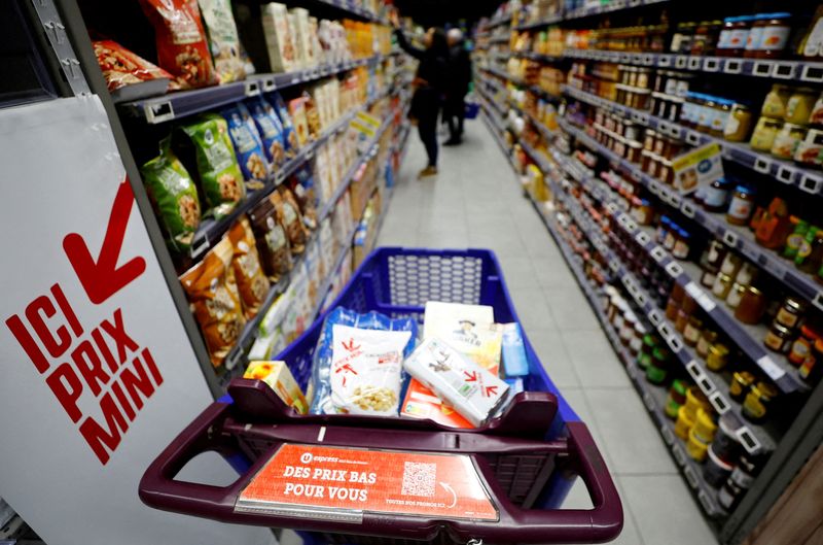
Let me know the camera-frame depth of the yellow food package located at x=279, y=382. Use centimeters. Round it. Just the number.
100
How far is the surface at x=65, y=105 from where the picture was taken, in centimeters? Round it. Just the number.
77
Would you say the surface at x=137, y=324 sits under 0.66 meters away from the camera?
no
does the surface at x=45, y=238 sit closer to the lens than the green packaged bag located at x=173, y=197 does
yes
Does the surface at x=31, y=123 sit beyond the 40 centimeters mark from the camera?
yes
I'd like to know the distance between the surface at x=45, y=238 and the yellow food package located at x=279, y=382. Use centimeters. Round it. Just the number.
48
